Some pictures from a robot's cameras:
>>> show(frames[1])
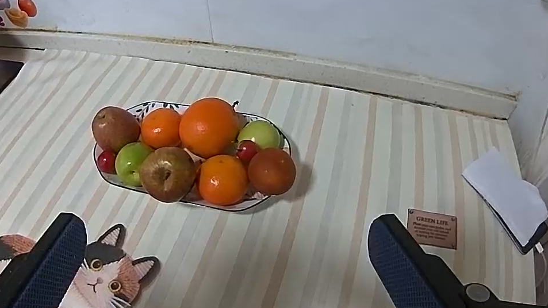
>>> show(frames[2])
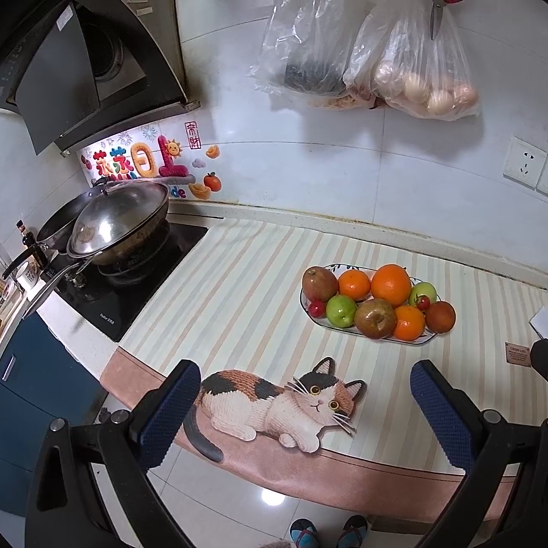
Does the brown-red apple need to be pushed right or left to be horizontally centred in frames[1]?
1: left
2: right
2
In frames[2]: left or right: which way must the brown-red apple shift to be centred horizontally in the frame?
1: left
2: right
1
